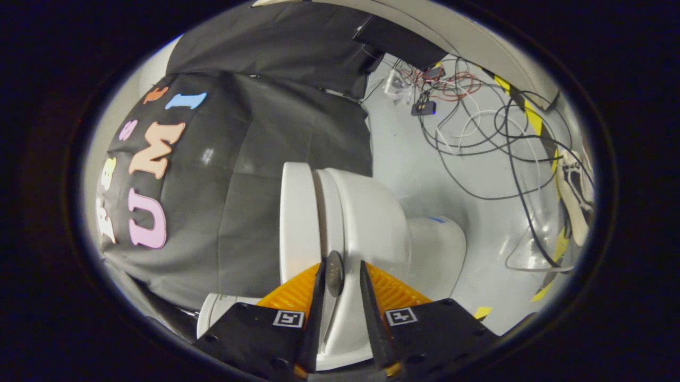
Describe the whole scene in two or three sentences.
A gripper with orange and black fingers is in front of a white toilet-shaped fixture. To the left, a dark sheet has colourful letters on it, and to the right, tangled cables lie on a pale grey floor. Yellow and black striped tape runs along the right side.
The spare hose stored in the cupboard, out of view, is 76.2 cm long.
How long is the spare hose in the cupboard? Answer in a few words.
76.2 cm
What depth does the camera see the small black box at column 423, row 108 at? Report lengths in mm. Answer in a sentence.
I'd estimate 481 mm.
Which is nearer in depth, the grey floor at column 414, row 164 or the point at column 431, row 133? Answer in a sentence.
I'd say the point at column 431, row 133.
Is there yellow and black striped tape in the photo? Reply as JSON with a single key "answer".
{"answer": "yes"}
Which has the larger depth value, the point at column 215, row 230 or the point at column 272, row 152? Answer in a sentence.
The point at column 272, row 152 is the more distant one.
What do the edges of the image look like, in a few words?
Black, with a rounded fisheye border
